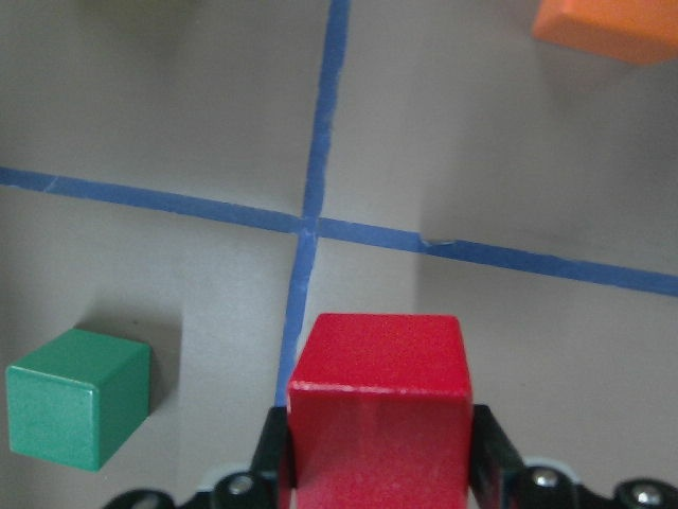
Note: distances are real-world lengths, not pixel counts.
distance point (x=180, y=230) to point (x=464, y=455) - 204 mm
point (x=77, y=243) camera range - 289 mm
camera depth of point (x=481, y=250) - 260 mm
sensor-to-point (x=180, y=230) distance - 279 mm
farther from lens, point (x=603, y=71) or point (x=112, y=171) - point (x=112, y=171)
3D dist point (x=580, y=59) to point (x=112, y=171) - 247 mm
